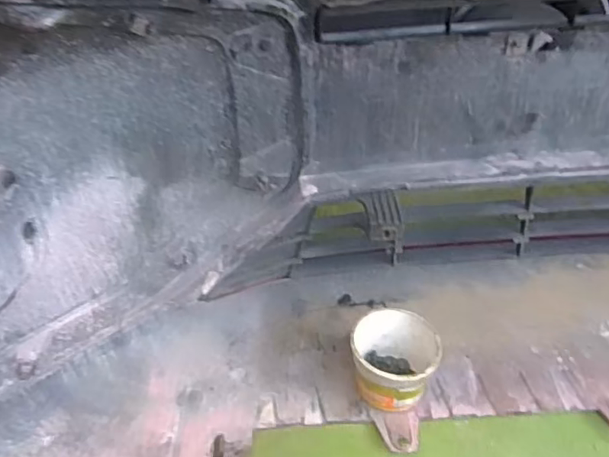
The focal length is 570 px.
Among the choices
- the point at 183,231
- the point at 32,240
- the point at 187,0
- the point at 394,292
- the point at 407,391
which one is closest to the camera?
the point at 187,0

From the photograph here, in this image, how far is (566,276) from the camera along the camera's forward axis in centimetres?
77.4

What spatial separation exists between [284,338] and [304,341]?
0.025m

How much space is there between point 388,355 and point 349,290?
0.118 metres

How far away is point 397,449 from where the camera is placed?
592 mm

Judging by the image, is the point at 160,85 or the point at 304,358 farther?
the point at 304,358

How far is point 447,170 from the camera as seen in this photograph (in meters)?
0.662

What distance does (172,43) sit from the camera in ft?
1.739

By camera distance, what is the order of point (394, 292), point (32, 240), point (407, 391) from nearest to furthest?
point (32, 240), point (407, 391), point (394, 292)

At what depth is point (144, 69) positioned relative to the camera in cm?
52.8

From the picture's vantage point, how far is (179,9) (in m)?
0.459

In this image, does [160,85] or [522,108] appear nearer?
[160,85]

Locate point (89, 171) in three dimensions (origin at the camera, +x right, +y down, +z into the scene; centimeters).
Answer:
(-20.7, -5.5, 54.7)

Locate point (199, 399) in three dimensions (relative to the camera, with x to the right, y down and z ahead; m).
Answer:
(-0.122, 0.198, 0.659)

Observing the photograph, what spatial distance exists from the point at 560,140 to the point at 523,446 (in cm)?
35.6

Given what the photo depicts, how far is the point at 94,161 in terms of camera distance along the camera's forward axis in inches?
21.53

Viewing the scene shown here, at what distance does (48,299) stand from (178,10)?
32.2 centimetres

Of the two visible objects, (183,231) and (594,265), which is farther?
(594,265)

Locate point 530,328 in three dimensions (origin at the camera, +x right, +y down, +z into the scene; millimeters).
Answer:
(284, 126, 715)

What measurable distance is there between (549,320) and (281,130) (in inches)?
16.43

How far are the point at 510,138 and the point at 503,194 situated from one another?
68 mm

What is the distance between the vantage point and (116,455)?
618 millimetres

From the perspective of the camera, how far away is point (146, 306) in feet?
2.108
